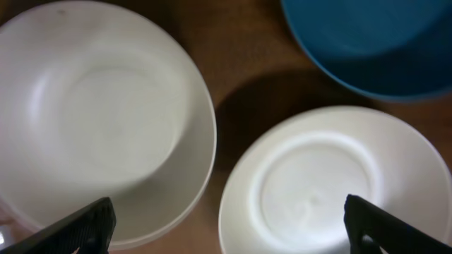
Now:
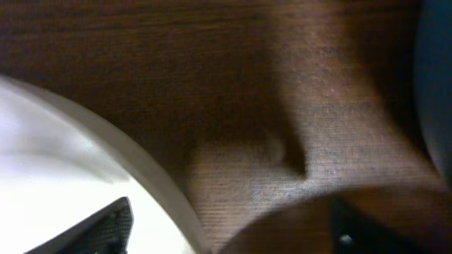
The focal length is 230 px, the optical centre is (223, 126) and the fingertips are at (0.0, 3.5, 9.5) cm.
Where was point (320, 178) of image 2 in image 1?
[255, 69]
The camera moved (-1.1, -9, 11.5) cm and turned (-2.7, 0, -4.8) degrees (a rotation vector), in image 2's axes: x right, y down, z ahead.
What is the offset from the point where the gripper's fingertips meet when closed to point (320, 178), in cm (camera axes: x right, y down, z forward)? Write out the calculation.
Same point in image 1: (255, 69)
Lens distortion: small
With the camera's turn undone = (255, 69) rotated by (2.7, 0, 4.8) degrees = (261, 60)
Shift in y = 60 − 178 = -118 px
Pixels from centre = 60 − 126 = -66 px
Depth = (focal length × move down − pixels from centre × move ahead) / shift = (230 × (-9) − (-66) × 11.5) / (-118) = (-2070 − (-759)) / (-118) = -1311 / (-118) = 11.1 cm
Right of the camera = (x − centre x) × depth / focal length = (320 − 223) × 11.1 / 230 = 4.7 cm
Down from the camera = (y − centre y) × depth / focal length = (178 − 126) × 11.1 / 230 = 2.5 cm
Offset = (right, down, depth) − fingertips = (4.7, 2.5, 11.1) − (0.0, 3.5, 9.5) = (4.7, -1.0, 1.6) cm
Between the fingers? no
